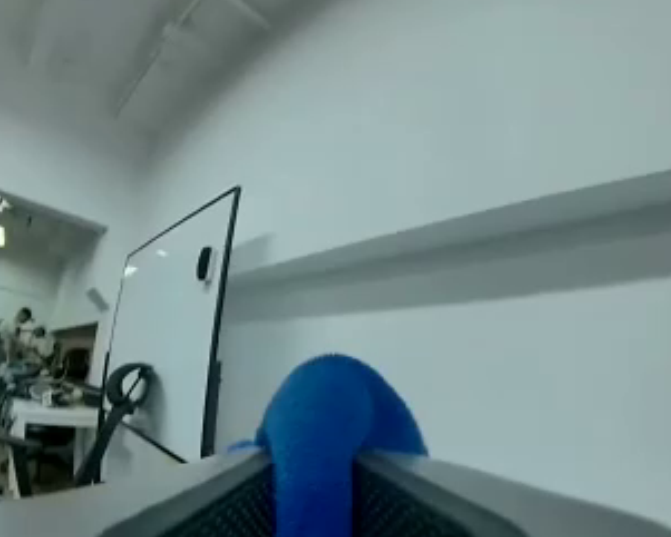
How far is pixel x=277, y=457 from where the picture was taken? Tell me briefly. About 9.6 cm from the camera.
Looking at this photo, what's the depth of pixel x=587, y=261? Tell me briefly. It's 63.9 cm away.
Please tell me the depth of pixel x=170, y=399 as seen from the camera. Tell me briefly. It's about 101.0 cm away.
What's the camera-distance offset of pixel x=335, y=293 beyond pixel x=489, y=125? Tell me briefly. Depth difference is 37.1 cm.
please estimate depth for pixel x=264, y=194
Tell me briefly. Maybe 125.8 cm.
Estimate the distance from the camera to pixel x=123, y=88. Tell me briefly. 242.8 cm from the camera.
I'm wondering how far pixel x=335, y=293 is from pixel x=587, y=261. Tell me briefly. Estimated: 71.6 cm.
Find the distance between pixel x=277, y=457 and pixel x=170, y=399. Tell me briefly. Approximately 112.5 cm.
